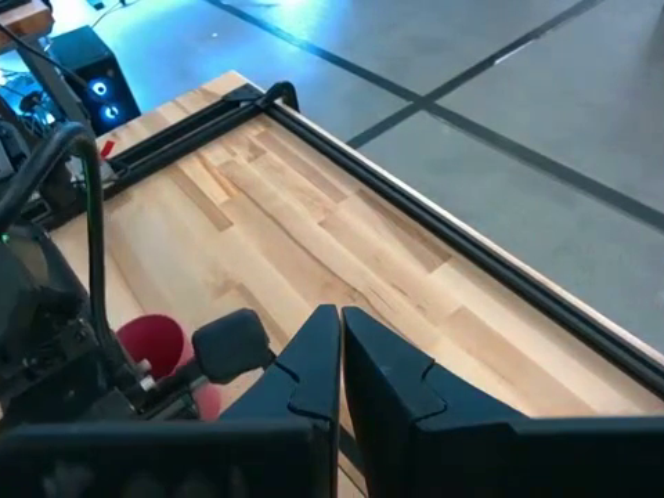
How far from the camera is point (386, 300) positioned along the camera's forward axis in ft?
1.761

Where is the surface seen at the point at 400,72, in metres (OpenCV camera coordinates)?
(0.374, -0.974, 2.508)

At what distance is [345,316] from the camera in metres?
0.100

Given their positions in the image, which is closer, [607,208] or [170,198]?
[170,198]

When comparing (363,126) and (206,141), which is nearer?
(206,141)

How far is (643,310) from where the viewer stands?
1469mm

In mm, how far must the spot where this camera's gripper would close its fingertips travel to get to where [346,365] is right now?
16

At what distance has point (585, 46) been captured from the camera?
2495 millimetres

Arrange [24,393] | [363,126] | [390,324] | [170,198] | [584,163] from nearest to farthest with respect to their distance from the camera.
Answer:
[24,393]
[390,324]
[170,198]
[584,163]
[363,126]

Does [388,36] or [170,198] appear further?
[388,36]

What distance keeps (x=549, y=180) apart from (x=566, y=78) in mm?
793

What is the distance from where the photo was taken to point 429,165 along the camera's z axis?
1.997 meters

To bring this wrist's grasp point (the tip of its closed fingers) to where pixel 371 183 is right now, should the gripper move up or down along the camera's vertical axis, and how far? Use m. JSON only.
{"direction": "up", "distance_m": 0.113}

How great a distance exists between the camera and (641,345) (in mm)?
460

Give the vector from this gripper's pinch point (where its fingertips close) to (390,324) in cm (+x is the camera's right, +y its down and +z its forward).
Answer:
(6.2, 6.7, 40.8)

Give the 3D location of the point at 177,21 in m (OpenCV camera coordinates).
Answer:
(-1.159, -1.708, 3.299)

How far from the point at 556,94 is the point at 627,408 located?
217.2cm

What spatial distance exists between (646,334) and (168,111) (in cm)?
148.5

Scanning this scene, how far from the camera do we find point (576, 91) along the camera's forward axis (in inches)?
88.22

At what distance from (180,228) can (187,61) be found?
2632 mm

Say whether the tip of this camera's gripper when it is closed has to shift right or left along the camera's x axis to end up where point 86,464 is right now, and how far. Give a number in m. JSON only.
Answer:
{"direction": "left", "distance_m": 0.023}

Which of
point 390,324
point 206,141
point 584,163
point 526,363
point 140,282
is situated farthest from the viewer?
point 584,163

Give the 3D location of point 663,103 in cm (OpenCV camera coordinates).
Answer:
(150.7, -66.6, 212.7)

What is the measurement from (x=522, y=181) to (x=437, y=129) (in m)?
0.482

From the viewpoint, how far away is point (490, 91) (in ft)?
7.576

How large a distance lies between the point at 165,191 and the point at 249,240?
0.634 feet

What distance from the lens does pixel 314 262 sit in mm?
587
